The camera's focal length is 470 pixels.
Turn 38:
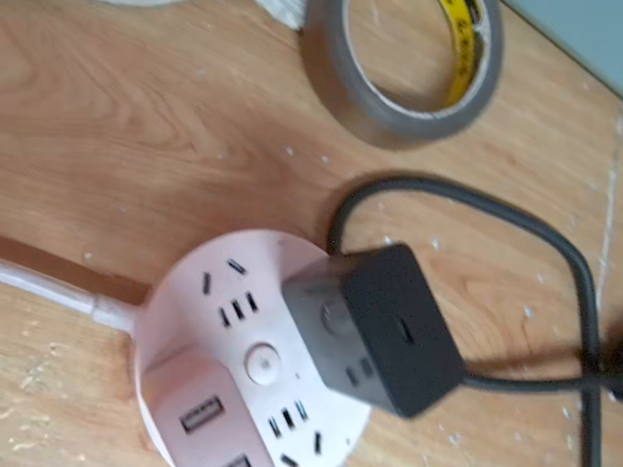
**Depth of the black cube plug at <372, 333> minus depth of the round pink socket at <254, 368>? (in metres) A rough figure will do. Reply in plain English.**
That's about -0.03m.

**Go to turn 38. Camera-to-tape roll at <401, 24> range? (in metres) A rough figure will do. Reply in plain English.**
It's about 0.26m away.

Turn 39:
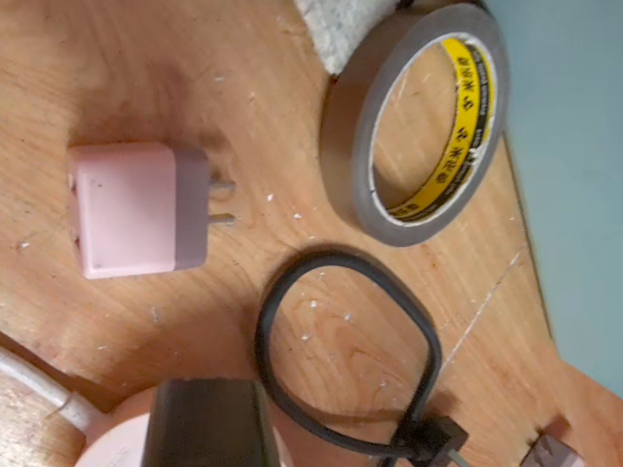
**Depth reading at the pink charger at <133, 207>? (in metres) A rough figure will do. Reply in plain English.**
That's 0.15m.

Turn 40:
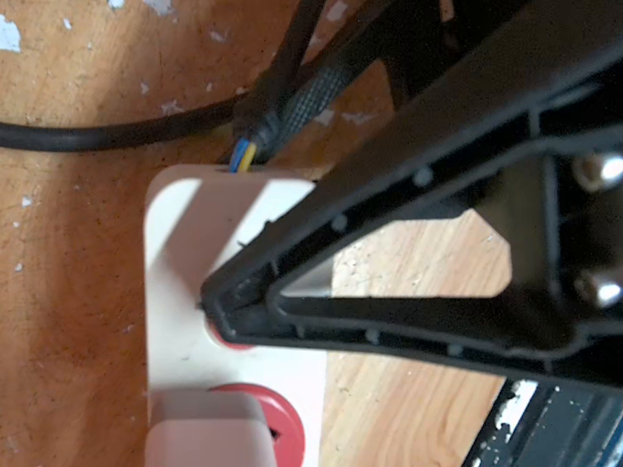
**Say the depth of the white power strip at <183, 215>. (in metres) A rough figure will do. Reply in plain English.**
0.11m.

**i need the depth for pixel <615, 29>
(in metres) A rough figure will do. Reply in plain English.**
Depth: 0.08m.

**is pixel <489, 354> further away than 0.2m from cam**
no

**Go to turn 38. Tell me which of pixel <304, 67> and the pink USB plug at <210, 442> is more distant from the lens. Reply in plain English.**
Pixel <304, 67> is the farther one.

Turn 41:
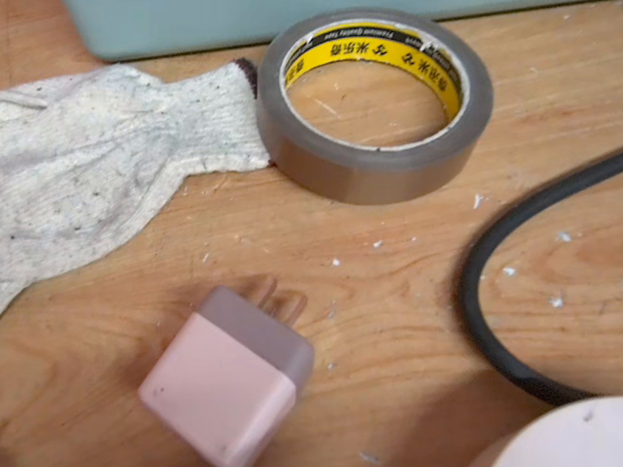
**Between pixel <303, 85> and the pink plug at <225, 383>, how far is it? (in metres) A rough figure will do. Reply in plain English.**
Estimated: 0.16m.

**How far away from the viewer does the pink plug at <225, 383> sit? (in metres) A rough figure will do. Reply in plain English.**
Looks like 0.14m.

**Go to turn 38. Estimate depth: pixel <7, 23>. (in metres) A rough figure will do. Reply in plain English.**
About 0.18m from the camera.

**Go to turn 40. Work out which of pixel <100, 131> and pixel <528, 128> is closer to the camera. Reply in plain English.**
Closer: pixel <528, 128>

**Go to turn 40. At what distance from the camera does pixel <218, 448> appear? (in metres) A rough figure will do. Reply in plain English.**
0.09m.

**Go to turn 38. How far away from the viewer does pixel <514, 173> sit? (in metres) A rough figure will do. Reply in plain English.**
0.28m.

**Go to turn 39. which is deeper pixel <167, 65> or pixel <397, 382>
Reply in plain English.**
The farther one is pixel <397, 382>.

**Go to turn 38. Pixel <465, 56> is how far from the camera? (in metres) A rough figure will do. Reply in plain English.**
Looks like 0.27m.

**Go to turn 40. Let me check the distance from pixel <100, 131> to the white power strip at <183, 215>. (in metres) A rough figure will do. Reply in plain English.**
Roughly 0.05m in a straight line.

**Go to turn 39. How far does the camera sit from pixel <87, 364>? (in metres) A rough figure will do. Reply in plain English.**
It's about 0.18m away.

